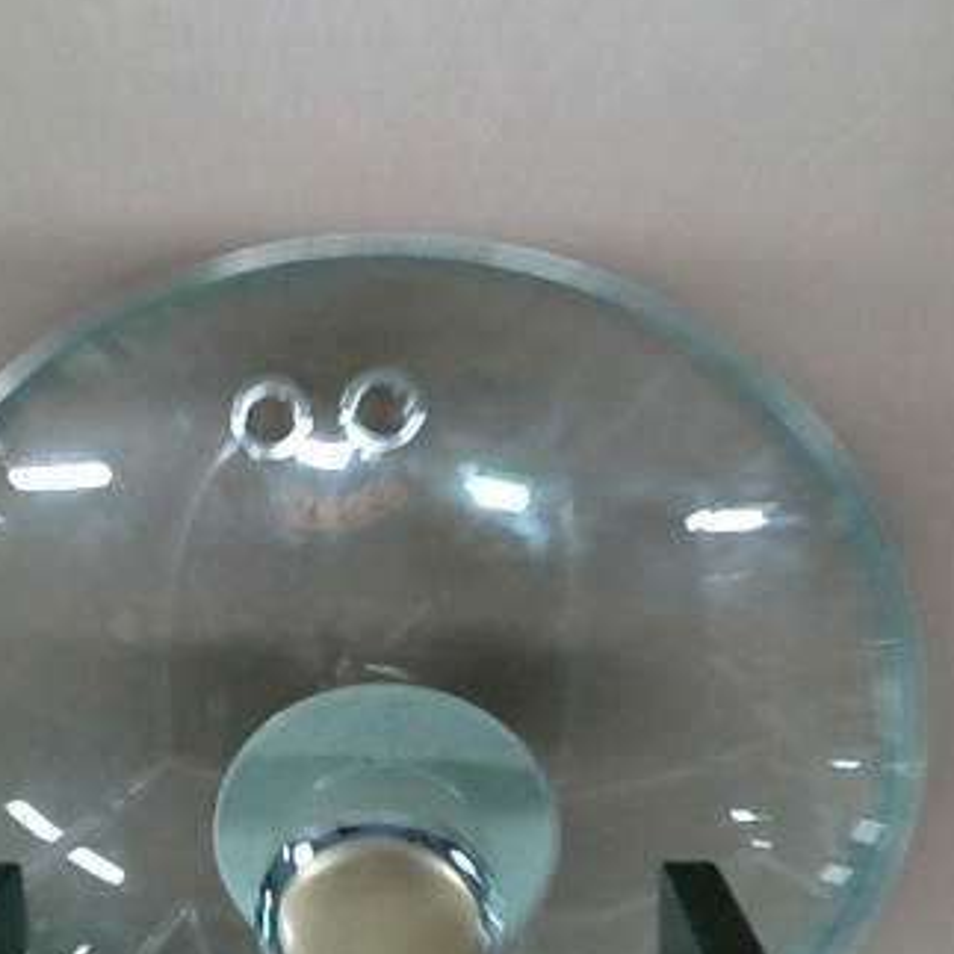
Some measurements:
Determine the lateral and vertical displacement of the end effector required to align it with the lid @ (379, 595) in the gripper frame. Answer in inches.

right: 0.1 in and up: 1.0 in

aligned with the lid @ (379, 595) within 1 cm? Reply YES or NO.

NO

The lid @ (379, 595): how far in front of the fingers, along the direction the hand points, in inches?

3.7 in

